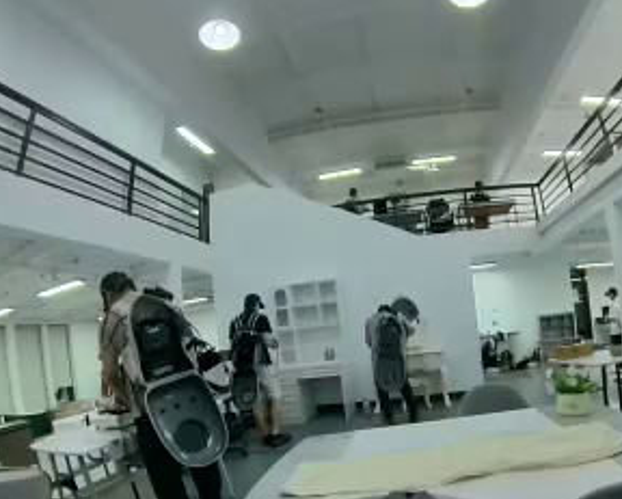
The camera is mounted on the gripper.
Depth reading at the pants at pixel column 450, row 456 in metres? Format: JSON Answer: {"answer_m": 0.72}
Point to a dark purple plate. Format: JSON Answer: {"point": null}
